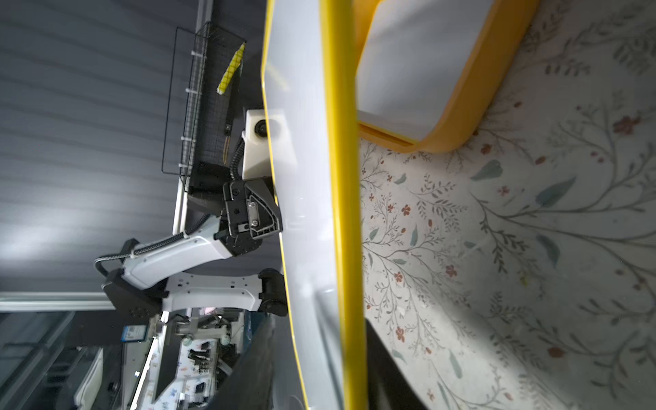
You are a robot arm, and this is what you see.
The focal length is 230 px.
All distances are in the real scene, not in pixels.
straight-line distance the spot at (385, 319) to the spot at (574, 55) ... 35.6 cm.
depth to the spot at (574, 55) ... 20.1 cm.
the spot at (385, 319) z distance from camera ... 36.4 cm.
measured depth of the spot at (273, 204) ... 25.3 cm.
